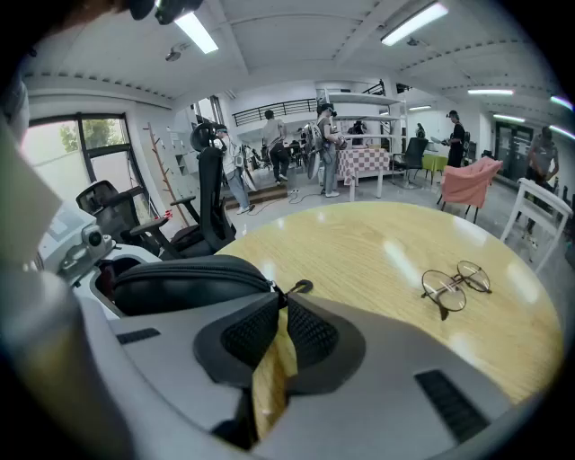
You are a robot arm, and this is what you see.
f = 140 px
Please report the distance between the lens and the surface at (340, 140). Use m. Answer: 1.711 m
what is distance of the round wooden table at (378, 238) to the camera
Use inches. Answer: 7.2 in
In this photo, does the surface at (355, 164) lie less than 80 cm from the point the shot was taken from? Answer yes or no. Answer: no
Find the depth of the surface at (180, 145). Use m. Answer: 1.990 m
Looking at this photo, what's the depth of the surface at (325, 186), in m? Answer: 2.236 m
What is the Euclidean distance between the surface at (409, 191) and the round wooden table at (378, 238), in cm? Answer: 285.8 cm
